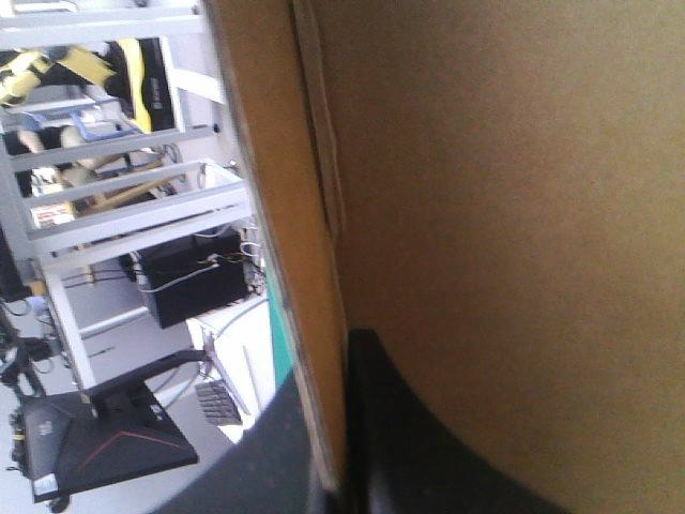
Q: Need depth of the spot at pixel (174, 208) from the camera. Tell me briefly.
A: Maybe 2.27m.
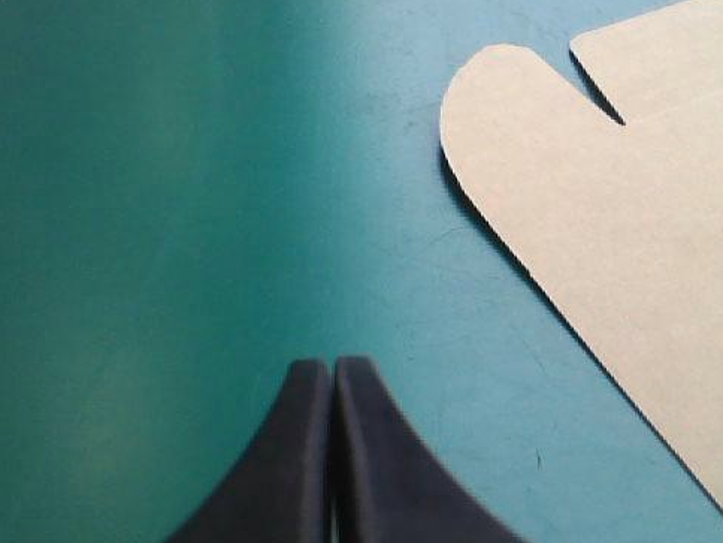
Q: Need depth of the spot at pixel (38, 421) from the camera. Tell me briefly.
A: Maybe 0.29m.
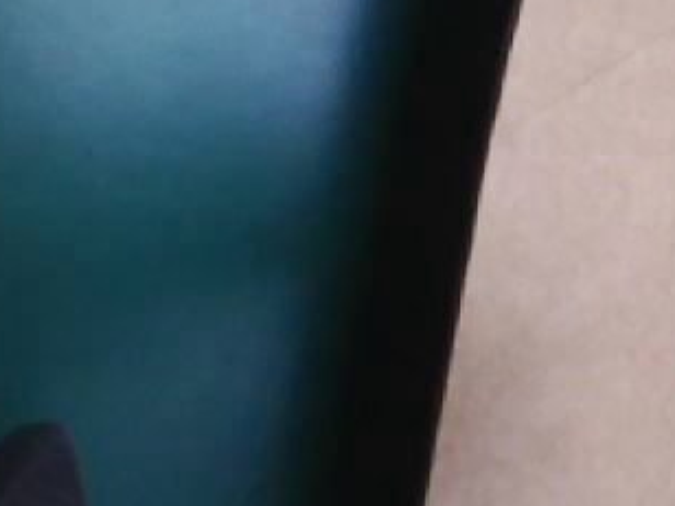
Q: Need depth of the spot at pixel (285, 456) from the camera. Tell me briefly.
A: Maybe 0.16m.
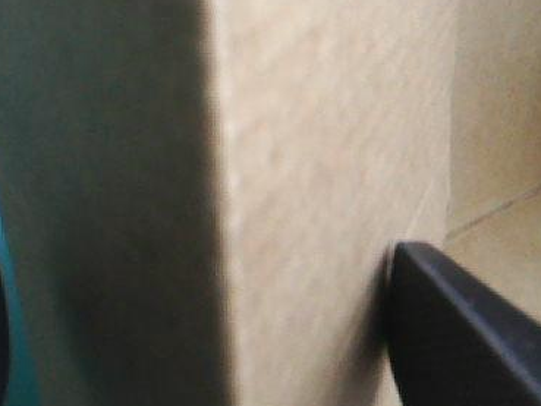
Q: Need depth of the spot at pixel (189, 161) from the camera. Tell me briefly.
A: Maybe 0.07m.
